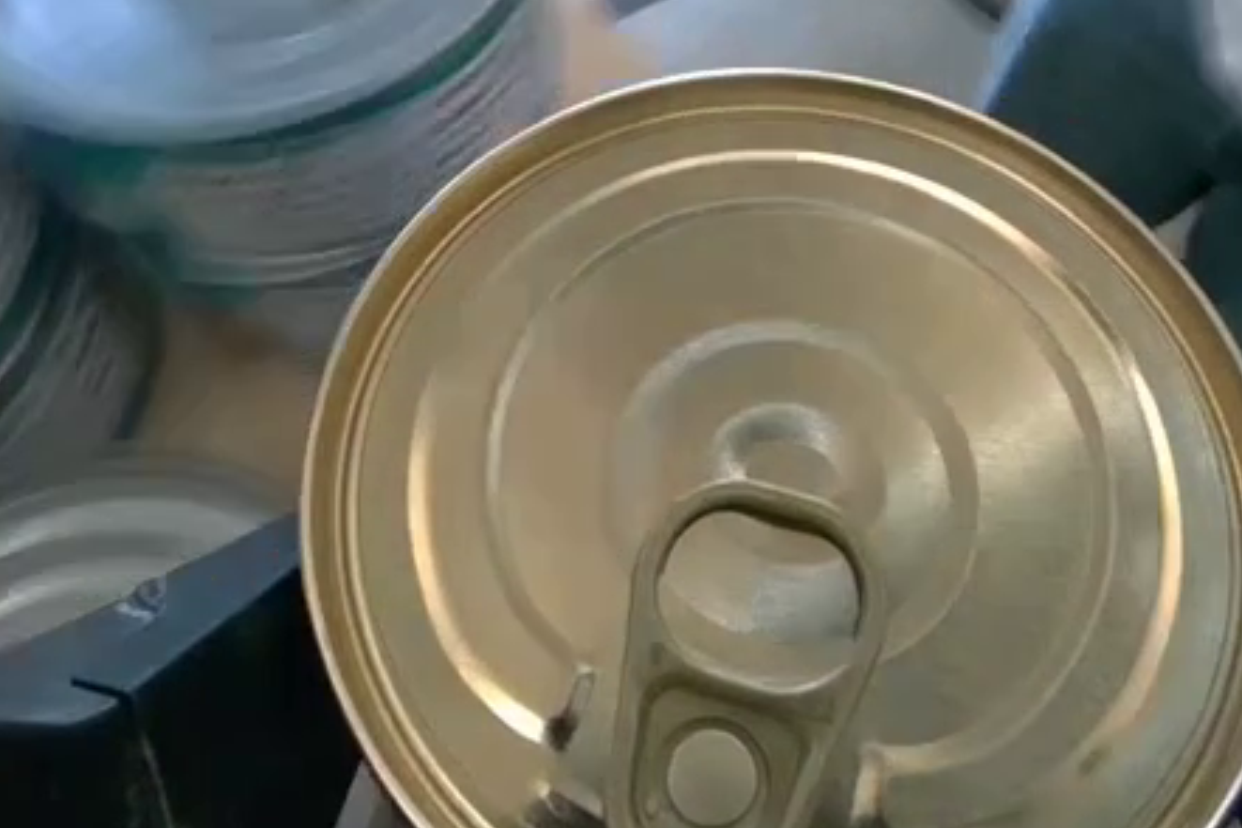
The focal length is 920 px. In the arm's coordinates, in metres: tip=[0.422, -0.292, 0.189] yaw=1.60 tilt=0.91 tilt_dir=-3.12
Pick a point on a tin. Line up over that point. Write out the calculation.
Tin: pixel (798, 528)
Spot straight below the gripper: (794, 518)
Gap right in the image ≈ -0.003 m
Gap up in the image ≈ -0.012 m
Image right, in the arm's axes = (cos(yaw), sin(yaw)) = (cos(1.60), sin(1.60)) = (-0.029, 1.000)
Image up, in the arm's axes = (-sin(yaw), cos(yaw)) = (-1.000, -0.029)
Move = gap right × image right + gap up × image up = -0.003 × (-0.029, 1.000) + (-0.012) × (-1.000, -0.029) = (0.012, -0.003) m
Target = tip + move = (0.422, -0.292) + (0.012, -0.003) = (0.434, -0.295) m
Length of the move = √(0.012² + (-0.003)²) = 0.012 m
Lined up to begin with (within 0.02 m)? 0.012 < 0.02, so yes
